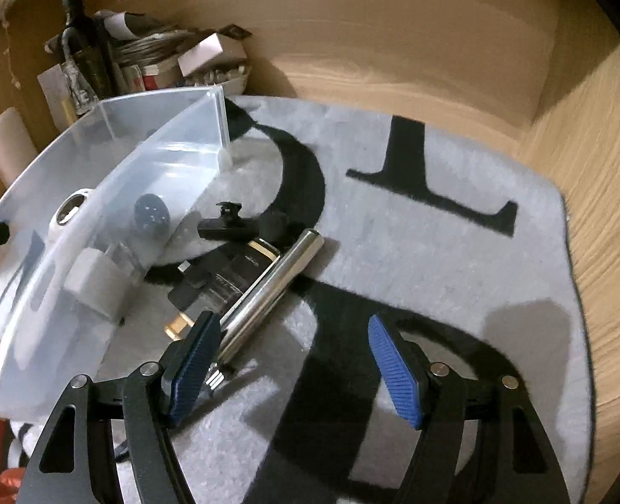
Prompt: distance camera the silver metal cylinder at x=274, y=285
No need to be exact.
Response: Looks like 14 centimeters.

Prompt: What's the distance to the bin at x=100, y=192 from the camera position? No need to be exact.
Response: That's 9 centimeters.

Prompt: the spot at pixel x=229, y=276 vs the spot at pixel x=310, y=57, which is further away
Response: The spot at pixel x=310, y=57 is further.

